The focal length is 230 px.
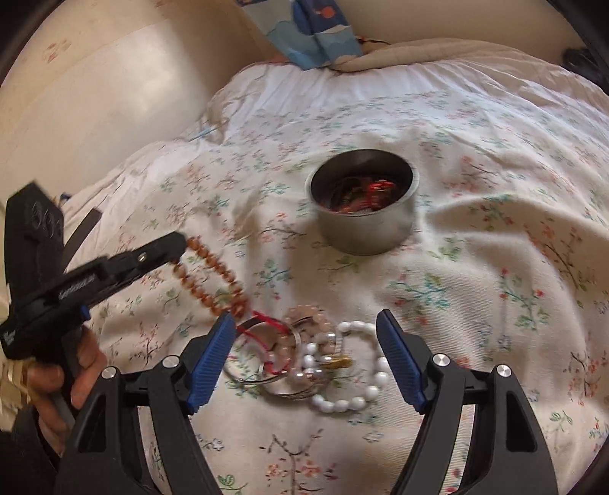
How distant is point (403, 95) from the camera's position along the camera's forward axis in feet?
1.298

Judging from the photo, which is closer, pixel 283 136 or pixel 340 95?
pixel 283 136

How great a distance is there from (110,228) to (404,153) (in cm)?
49.6

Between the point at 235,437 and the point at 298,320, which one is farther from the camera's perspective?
the point at 298,320

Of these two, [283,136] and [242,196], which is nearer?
[242,196]

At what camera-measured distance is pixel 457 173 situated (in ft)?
0.620

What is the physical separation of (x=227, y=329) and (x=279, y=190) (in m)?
0.211

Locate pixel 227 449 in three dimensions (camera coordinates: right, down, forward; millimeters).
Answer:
(-52, 128, 109)

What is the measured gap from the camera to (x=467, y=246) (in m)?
0.152

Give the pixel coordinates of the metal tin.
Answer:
[364,213]

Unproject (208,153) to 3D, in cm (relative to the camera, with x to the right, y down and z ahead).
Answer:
(-21.7, -22.8, 45.6)

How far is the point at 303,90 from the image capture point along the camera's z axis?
1.984 feet

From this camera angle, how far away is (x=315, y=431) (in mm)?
112

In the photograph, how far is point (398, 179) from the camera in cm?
20.5

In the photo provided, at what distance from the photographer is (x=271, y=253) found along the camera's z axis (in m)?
0.215

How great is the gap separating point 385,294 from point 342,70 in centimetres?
87.2

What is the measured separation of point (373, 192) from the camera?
0.181 m

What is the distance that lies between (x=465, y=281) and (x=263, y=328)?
0.160 metres
